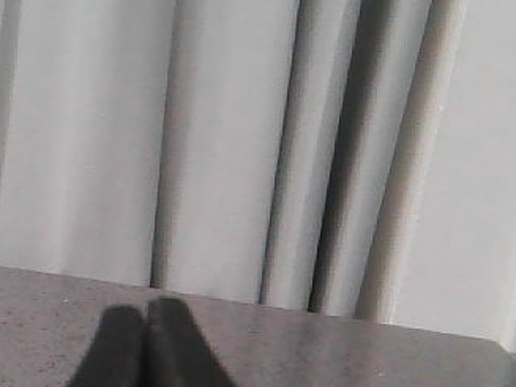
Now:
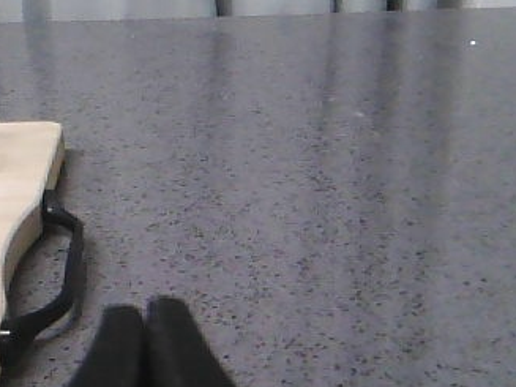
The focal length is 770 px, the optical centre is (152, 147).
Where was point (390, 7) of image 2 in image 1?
[311, 306]
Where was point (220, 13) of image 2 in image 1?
[153, 283]
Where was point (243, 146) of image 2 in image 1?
out of view
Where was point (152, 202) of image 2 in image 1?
out of view
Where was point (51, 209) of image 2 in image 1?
out of view
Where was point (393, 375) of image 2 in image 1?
out of view
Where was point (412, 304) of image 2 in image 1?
out of view
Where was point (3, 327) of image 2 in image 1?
out of view
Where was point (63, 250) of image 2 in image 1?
out of view
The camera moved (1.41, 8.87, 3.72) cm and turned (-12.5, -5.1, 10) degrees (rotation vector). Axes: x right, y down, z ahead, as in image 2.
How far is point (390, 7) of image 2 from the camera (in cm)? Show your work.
In image 1: (311, 306)
Lens distortion: small
Corrected for the turn = (311, 306) rotated by (12.5, 5.1, -10) degrees = (391, 102)
Disparity in y = 102 - 7 = 95 px
Pixels from centre = 102 - 147 = -45 px
Depth = (focal length * move down - pixels from centre * move ahead) / disparity = (770 * 8.87 - (-45) * 3.72) / 95 = (6829.9 - (-167.4)) / 95 = 6997.3 / 95 = 73.7 cm
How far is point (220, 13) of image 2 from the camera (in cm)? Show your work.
In image 1: (153, 283)
Lens distortion: small
Corrected for the turn = (153, 283) rotated by (12.5, 5.1, -10) degrees = (230, 106)
Disparity in y = 106 - 13 = 93 px
Pixels from centre = 106 - 147 = -41 px
Depth = (focal length * move down - pixels from centre * move ahead) / disparity = (770 * 8.87 - (-41) * 3.72) / 93 = (6829.9 - (-152.52)) / 93 = 6982.42 / 93 = 75.1 cm
